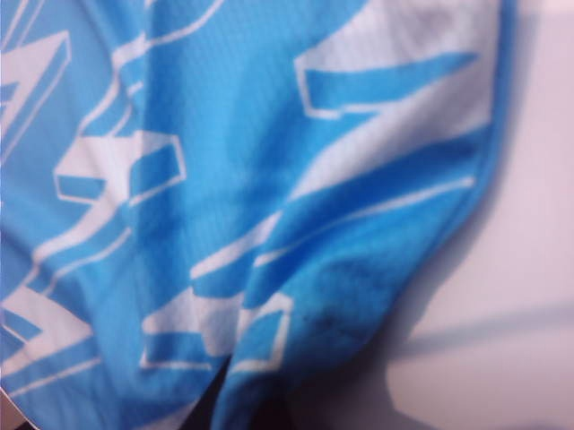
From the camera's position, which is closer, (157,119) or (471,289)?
(471,289)

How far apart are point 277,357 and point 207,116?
0.068m

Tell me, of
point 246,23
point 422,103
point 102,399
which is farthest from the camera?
point 102,399

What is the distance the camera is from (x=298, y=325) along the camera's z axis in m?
0.092

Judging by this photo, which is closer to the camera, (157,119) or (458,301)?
(458,301)

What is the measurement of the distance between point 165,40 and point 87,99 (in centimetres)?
5.0

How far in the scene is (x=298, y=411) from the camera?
11.0cm

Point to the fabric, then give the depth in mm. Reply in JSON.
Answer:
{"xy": [243, 206], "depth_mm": 108}

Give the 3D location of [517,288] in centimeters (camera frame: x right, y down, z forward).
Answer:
(4.2, 1.4, 7.7)

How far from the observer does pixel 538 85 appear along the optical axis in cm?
7.3

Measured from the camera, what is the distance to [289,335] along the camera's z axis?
92 mm

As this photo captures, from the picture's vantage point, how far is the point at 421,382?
89 mm

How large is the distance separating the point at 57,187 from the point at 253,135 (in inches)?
4.21

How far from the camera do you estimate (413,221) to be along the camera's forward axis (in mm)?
87

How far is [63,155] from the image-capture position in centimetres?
16.3

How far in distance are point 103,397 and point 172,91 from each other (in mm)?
111

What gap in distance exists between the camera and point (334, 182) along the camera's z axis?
0.297ft

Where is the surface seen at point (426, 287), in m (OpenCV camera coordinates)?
(0.029, 0.016, 0.088)
